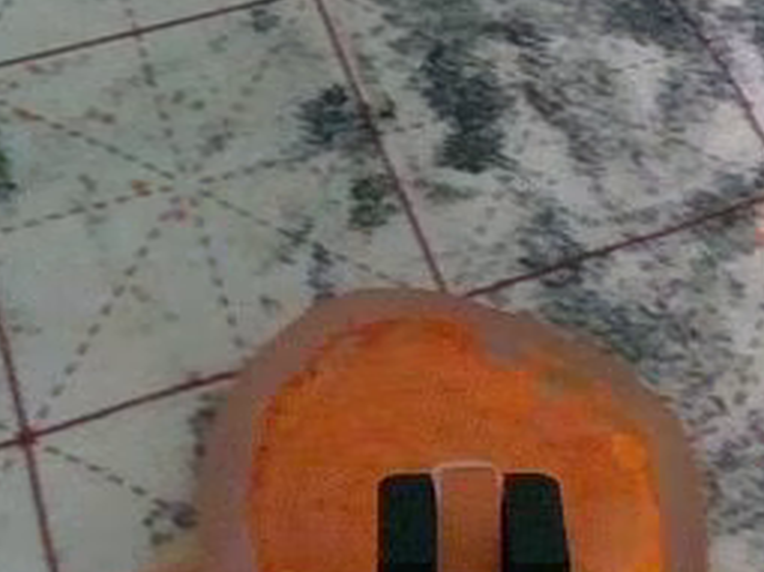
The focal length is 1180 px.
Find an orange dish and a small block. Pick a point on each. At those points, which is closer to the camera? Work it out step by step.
Orange dish: pixel (334, 447), depth: about 23.4 cm
Small block: pixel (471, 549), depth: about 15.0 cm
Depths: 15.0 < 23.4
Answer: small block
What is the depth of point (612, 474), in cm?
23.9
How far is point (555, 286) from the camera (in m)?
0.28
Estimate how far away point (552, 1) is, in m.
0.33
